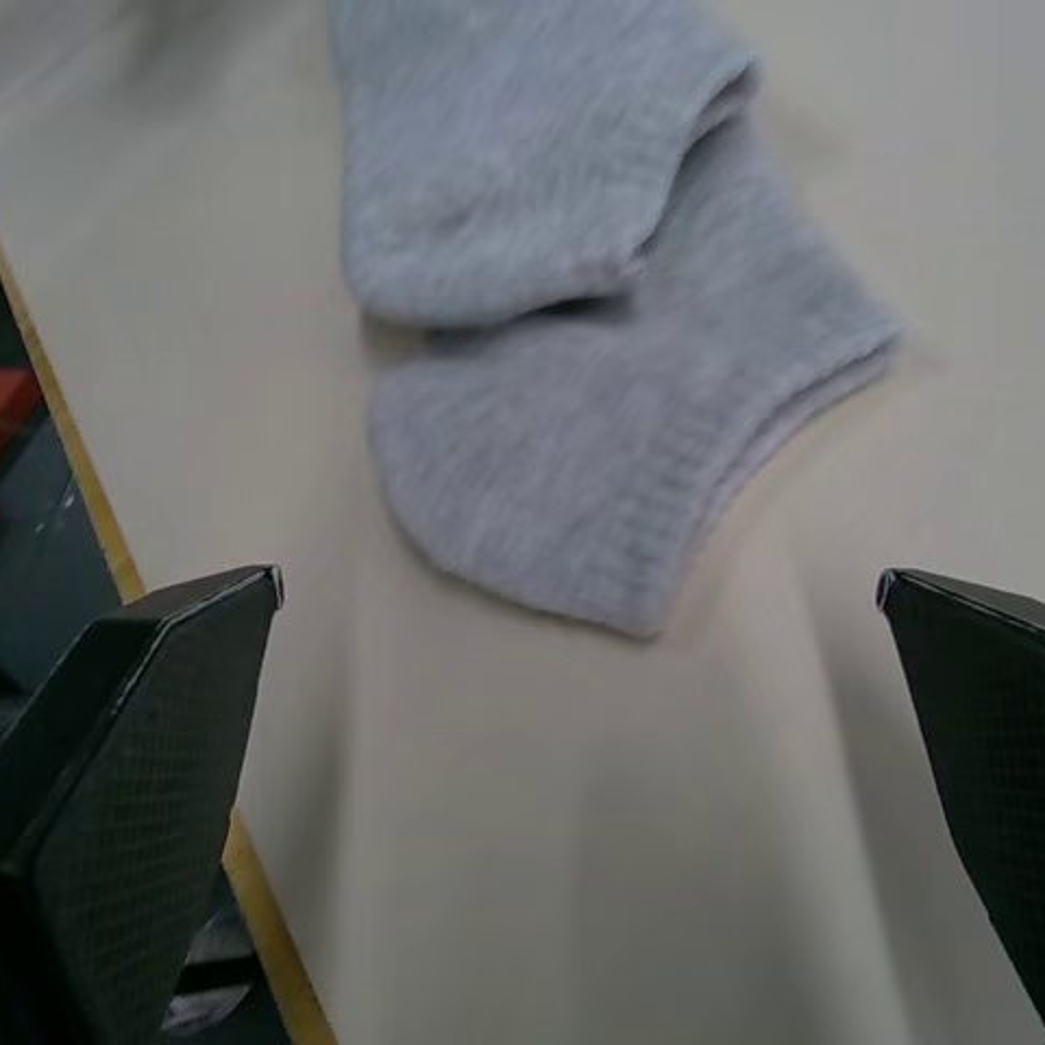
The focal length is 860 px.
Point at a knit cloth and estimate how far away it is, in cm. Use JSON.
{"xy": [562, 456], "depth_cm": 14.7}
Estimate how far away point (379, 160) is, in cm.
19.8
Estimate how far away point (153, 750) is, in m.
0.069
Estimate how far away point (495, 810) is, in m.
0.122
